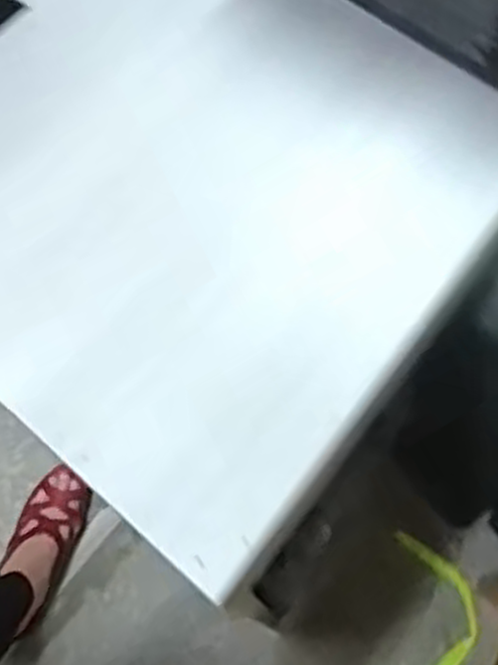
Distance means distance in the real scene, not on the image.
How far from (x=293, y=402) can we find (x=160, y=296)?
0.444ft

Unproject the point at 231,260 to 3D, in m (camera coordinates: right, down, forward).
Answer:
(-0.014, -0.057, 0.585)

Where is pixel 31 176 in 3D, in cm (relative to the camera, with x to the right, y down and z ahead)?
(-19.0, -13.7, 64.1)

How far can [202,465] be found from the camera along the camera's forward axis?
520 millimetres

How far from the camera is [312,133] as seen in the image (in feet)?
2.019

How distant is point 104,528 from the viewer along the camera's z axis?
1.214 meters

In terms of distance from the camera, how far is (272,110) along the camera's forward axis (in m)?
0.630

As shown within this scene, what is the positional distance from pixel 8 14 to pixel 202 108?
211 mm

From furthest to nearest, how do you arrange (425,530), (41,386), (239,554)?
1. (425,530)
2. (41,386)
3. (239,554)

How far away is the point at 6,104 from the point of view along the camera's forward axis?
0.659 meters

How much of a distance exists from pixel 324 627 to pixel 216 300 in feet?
2.406

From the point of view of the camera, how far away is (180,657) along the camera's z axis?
1.156 m

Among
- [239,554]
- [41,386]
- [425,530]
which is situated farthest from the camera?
[425,530]

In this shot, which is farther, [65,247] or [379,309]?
[65,247]

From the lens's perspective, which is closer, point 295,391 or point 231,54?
point 295,391

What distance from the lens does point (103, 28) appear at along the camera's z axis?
2.214 feet

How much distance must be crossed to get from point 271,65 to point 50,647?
916mm

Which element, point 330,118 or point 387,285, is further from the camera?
point 330,118

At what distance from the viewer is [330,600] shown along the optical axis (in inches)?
45.42

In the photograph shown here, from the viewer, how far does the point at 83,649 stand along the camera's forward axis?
1.169m

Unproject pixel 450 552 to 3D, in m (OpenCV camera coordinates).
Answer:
(0.294, 0.311, 1.156)

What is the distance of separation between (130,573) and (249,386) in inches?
29.40

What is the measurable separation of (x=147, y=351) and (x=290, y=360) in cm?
10.6
